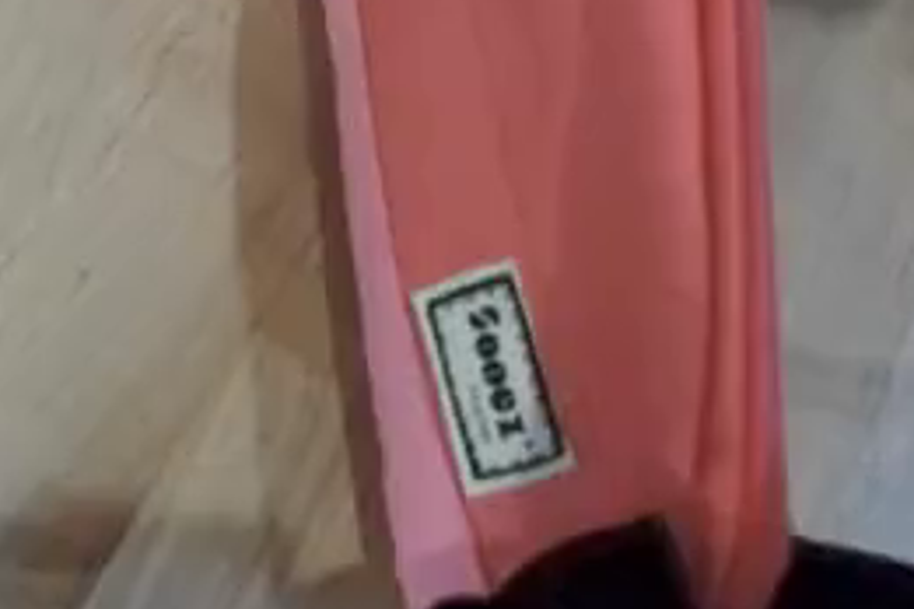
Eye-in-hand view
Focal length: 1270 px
the small white label long side: 0.034 m
the small white label distance to camera: 0.195 m
